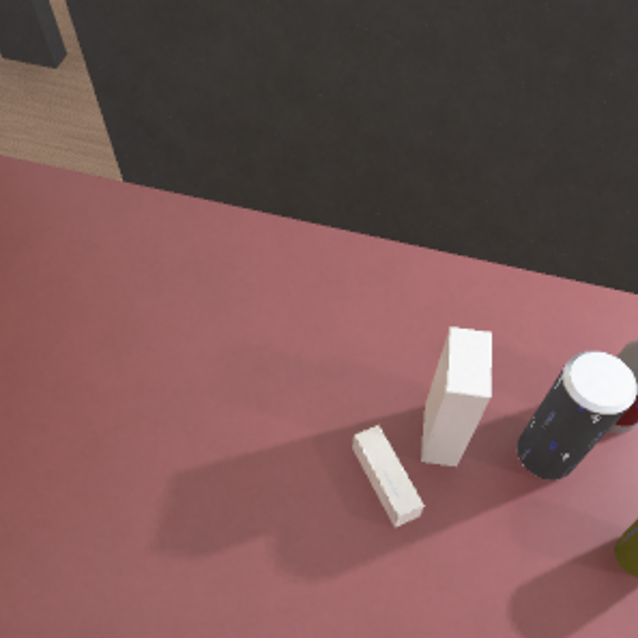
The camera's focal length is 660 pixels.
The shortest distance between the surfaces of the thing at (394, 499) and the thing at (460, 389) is 2.5cm.
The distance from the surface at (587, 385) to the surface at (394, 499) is 17.4cm.
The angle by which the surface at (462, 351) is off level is 0°.
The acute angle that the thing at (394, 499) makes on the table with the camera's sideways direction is 65°.
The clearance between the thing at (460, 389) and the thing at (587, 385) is 5.2cm.
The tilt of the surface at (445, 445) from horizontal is 90°.
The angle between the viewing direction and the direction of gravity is 35°.
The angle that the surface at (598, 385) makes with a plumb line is 90°.
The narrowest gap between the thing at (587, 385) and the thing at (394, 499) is 10.5cm.
